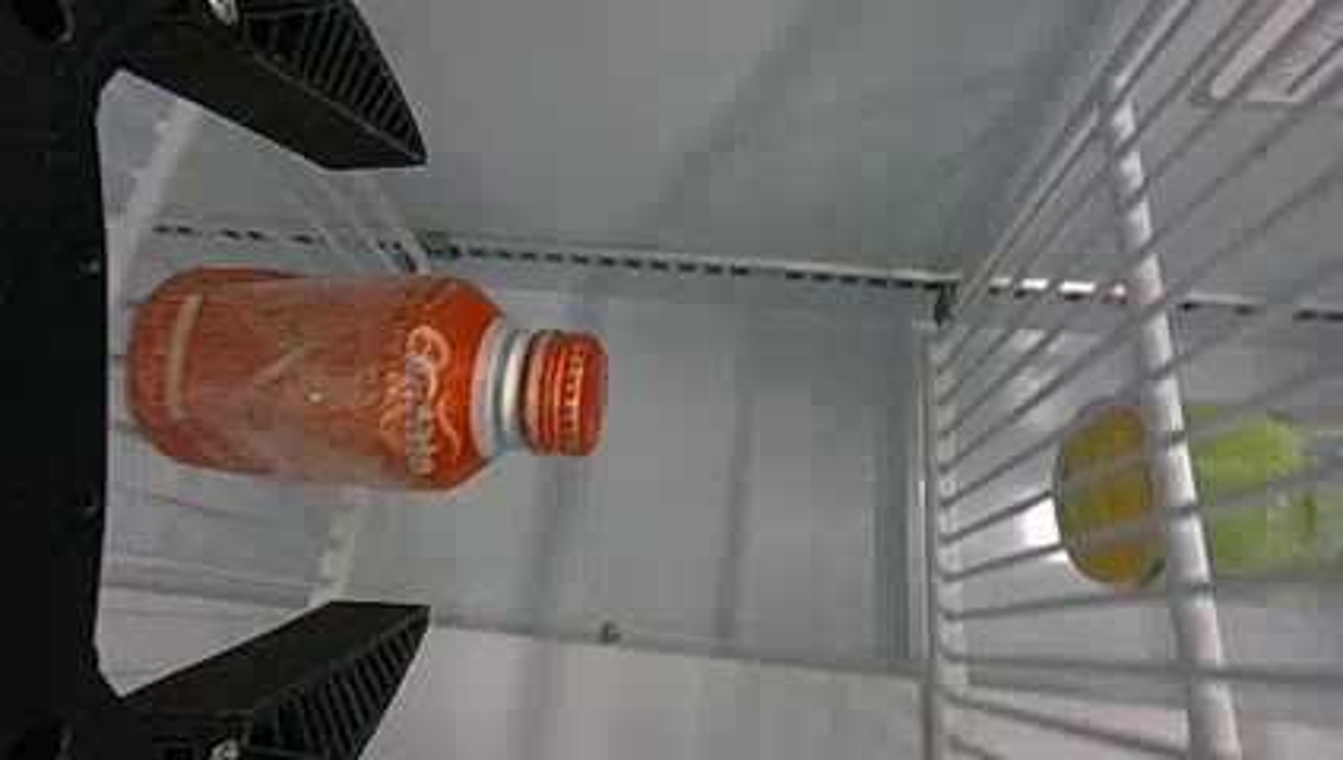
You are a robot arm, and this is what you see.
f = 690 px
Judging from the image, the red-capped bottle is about 130 millimeters long.
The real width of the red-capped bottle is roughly 58 millimeters.
